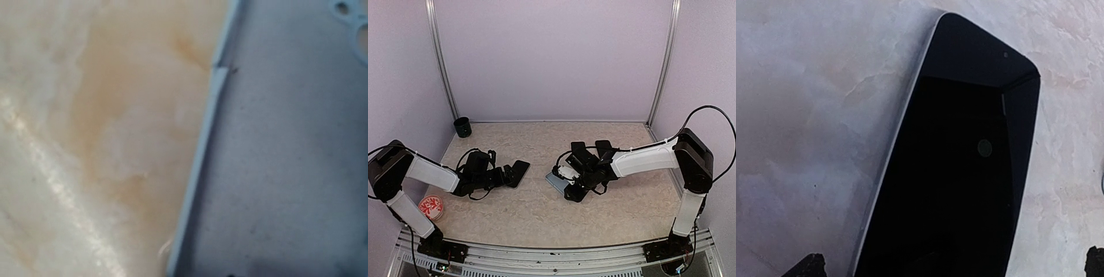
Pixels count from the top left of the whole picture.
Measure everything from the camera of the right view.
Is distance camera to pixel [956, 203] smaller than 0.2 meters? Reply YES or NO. YES
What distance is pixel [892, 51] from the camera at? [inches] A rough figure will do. Roughly 5 inches from the viewpoint.
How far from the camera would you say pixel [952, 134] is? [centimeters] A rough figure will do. Roughly 14 centimeters.
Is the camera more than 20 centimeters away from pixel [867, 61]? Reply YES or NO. NO
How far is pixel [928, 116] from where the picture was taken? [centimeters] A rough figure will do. Estimated at 13 centimeters.
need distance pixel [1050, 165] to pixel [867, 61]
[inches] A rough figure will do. Somewhere around 5 inches.
